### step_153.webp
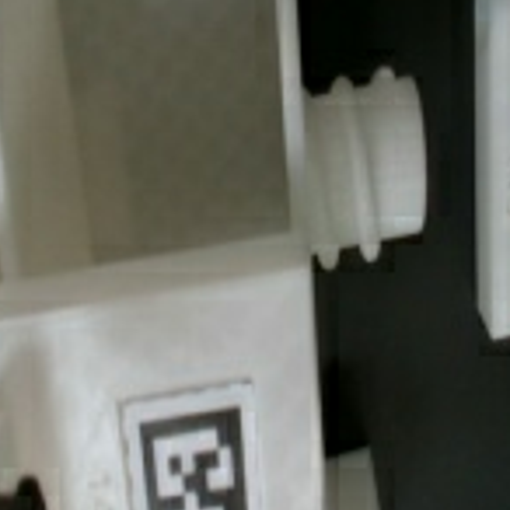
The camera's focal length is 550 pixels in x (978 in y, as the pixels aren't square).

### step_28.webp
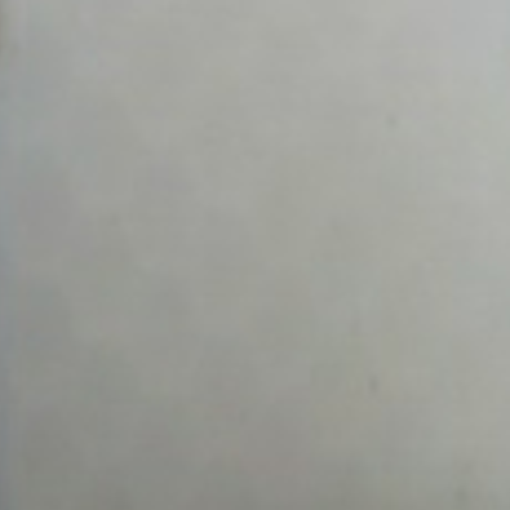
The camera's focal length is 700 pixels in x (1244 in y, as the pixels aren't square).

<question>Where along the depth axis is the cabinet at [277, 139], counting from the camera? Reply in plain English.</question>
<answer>Around 0.062 m.</answer>
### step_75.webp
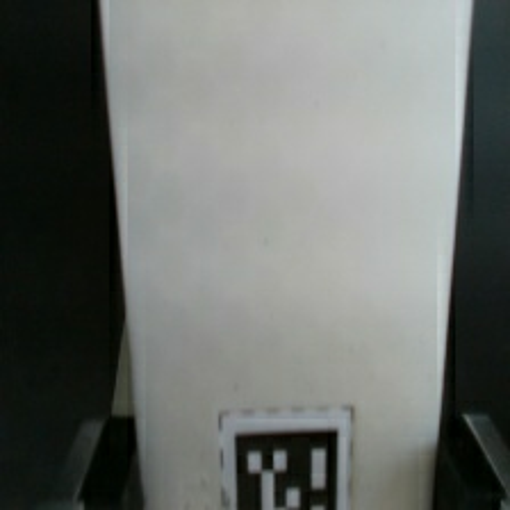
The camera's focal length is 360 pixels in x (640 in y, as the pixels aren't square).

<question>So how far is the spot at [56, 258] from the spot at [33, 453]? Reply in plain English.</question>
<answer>Looks like 0.076 m.</answer>
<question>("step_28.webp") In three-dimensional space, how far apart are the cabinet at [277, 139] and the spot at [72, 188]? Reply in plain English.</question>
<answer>Close to 0.018 m.</answer>
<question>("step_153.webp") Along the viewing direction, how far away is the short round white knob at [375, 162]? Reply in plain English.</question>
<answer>About 0.114 m from the camera.</answer>
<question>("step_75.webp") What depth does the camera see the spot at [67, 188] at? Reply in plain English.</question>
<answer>The depth is 0.209 m.</answer>
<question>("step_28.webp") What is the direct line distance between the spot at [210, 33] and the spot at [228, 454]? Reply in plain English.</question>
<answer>It comes to 0.022 m.</answer>
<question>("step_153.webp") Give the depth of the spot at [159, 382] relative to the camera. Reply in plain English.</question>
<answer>The camera is 0.106 m from the spot at [159, 382].</answer>
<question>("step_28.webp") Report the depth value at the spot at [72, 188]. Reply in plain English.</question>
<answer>0.061 m from the camera.</answer>
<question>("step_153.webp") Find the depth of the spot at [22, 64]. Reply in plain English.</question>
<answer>0.126 m, roughly.</answer>
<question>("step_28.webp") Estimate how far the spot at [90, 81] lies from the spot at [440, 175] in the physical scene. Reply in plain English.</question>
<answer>I'd say 0.031 m.</answer>
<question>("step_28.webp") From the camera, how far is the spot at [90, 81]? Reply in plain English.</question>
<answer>About 0.060 m.</answer>
